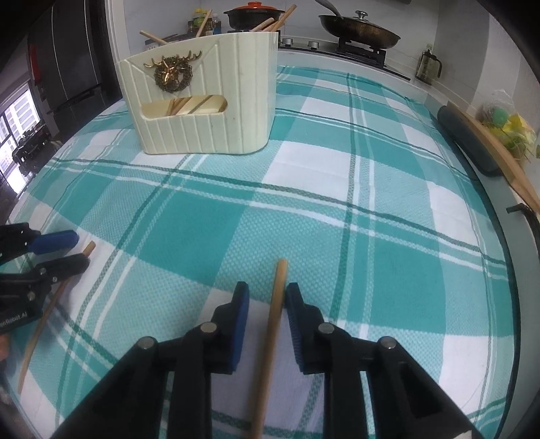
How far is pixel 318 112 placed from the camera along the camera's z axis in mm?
264

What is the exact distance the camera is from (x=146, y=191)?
17.0 centimetres

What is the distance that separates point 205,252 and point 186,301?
0.036 metres

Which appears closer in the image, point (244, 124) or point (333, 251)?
point (333, 251)

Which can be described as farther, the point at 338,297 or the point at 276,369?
the point at 338,297

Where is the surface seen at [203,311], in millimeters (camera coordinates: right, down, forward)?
(-38, 47, 116)

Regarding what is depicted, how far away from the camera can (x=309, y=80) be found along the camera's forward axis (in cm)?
36.9

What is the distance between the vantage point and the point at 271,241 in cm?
14.3

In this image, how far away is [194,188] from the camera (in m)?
0.172

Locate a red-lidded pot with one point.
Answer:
(255,13)

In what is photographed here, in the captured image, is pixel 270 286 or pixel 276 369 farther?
pixel 270 286

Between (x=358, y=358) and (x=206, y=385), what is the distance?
57 mm

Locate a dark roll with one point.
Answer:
(469, 142)

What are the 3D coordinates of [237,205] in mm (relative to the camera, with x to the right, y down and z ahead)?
(-22, -22, 161)

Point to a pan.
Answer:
[357, 30]

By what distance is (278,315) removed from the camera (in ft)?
0.376

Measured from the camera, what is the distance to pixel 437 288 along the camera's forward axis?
4.67 inches

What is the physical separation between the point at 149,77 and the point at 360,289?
24.3 centimetres

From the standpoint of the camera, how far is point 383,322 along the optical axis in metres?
0.110
